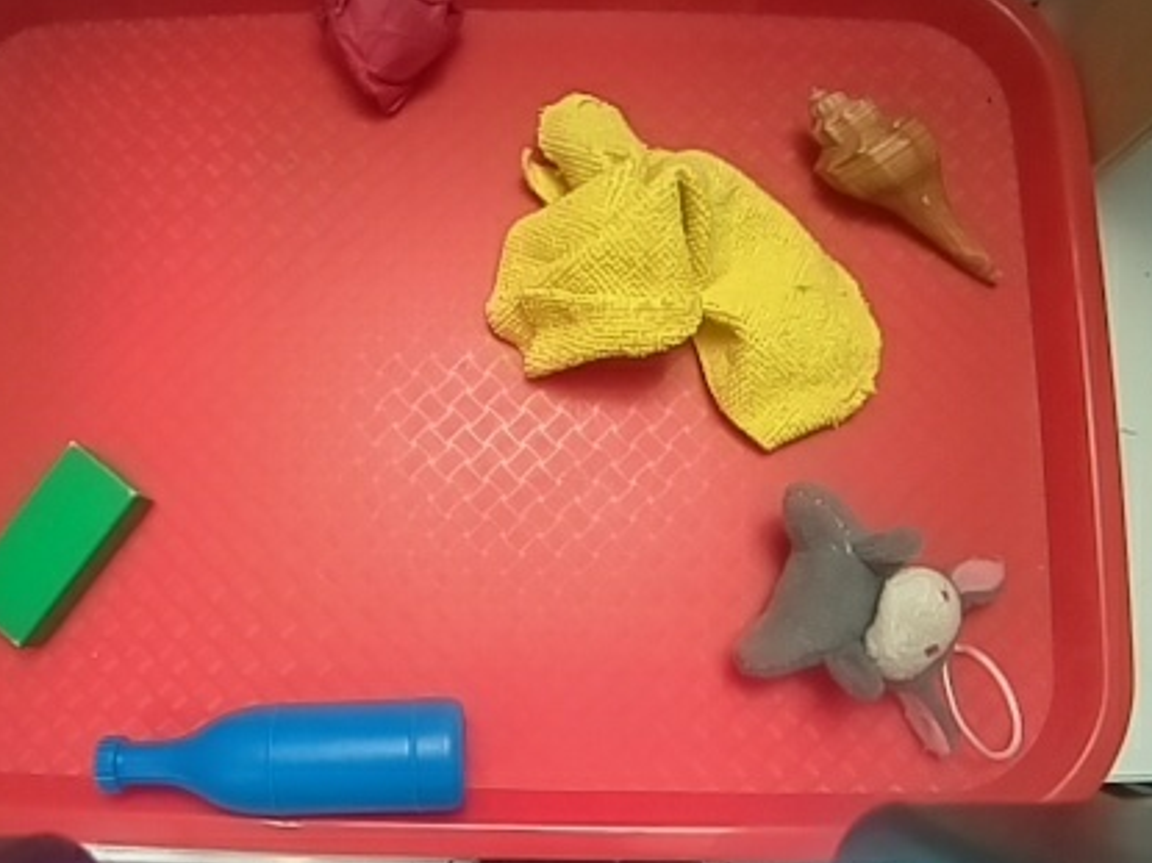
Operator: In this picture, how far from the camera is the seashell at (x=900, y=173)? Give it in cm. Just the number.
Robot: 28.8
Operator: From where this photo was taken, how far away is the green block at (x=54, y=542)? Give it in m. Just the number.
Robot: 0.293
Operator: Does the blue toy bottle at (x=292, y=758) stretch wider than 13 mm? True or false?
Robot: true
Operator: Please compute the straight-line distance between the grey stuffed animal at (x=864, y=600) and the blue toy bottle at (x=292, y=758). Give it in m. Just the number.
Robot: 0.174
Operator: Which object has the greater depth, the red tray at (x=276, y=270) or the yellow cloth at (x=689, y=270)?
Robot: red tray
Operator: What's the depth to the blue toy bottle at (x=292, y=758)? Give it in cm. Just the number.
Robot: 26.9
